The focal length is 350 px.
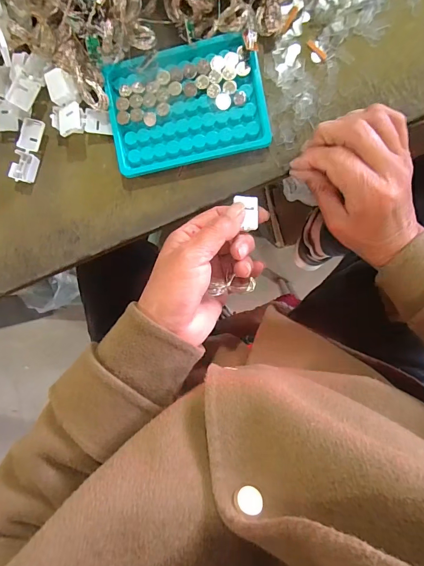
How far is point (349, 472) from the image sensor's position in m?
0.17

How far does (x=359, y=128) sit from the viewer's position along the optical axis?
0.25 metres

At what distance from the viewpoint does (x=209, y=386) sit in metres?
0.23

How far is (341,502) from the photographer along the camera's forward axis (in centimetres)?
16.6

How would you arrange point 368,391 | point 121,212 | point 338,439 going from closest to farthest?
1. point 338,439
2. point 368,391
3. point 121,212

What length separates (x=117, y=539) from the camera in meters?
0.17

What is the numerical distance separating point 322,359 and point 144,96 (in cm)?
28.5

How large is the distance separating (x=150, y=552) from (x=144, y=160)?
27.2cm

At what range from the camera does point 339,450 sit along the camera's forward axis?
17.4 cm

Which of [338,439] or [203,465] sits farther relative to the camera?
[203,465]

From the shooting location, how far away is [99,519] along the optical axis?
6.78 inches

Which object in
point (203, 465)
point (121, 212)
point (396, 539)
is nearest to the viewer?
point (396, 539)

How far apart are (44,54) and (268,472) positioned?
1.178 ft

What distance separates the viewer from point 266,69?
29.6cm

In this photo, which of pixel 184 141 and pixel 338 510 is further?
pixel 184 141

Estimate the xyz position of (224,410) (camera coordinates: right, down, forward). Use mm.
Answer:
(8, 78, 215)

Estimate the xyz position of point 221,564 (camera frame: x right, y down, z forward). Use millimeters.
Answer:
(5, 137, 172)

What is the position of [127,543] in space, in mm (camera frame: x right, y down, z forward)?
(-41, 125, 169)

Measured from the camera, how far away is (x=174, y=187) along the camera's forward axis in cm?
30.9

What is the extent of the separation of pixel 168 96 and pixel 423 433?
1.104 ft

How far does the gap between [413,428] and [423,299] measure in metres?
0.10

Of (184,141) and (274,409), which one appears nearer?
(274,409)

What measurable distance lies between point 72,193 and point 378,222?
0.853 ft
